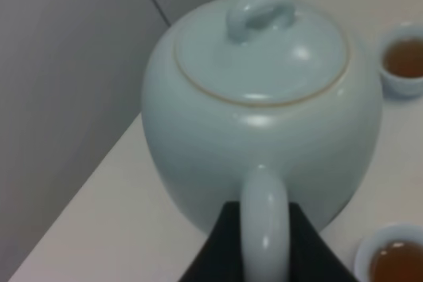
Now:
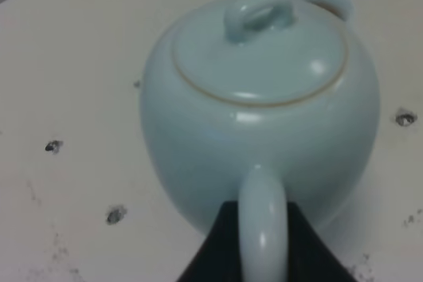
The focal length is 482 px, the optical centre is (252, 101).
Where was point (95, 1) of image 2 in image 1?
[133, 243]
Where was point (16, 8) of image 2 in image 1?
[42, 271]
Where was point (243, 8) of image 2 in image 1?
moved
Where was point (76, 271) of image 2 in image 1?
out of view
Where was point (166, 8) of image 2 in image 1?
hidden
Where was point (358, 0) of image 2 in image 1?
[412, 193]
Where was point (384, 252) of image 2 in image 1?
out of view
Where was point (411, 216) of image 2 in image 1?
out of view
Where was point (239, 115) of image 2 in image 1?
moved
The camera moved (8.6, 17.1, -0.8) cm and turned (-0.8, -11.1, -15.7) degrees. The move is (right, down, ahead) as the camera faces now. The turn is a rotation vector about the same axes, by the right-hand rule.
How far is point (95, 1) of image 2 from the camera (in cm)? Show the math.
Match in image 1: (133, 243)
Lens distortion: small
With the camera's turn undone = (133, 243) rotated by (0.8, 11.1, 15.7) degrees = (196, 207)
Parallax in y = 207 − 1 = 206 px
Pixels from centre = 207 − 101 = 106 px
Depth = (focal length × move down − pixels from centre × move ahead) / parallax = (482 × 17.1 − 106 × (-0.8)) / 206 = (8242.2 − (-84.8)) / 206 = 8327 / 206 = 40.4 cm
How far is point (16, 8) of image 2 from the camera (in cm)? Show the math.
Match in image 1: (42, 271)
Lens distortion: small
With the camera's turn undone = (42, 271) rotated by (0.8, 11.1, 15.7) degrees = (112, 206)
Parallax in y = 206 − 8 = 198 px
Pixels from centre = 206 − 101 = 105 px
Depth = (focal length × move down − pixels from centre × move ahead) / parallax = (482 × 17.1 − 105 × (-0.8)) / 198 = (8242.2 − (-84)) / 198 = 8326.2 / 198 = 42.1 cm
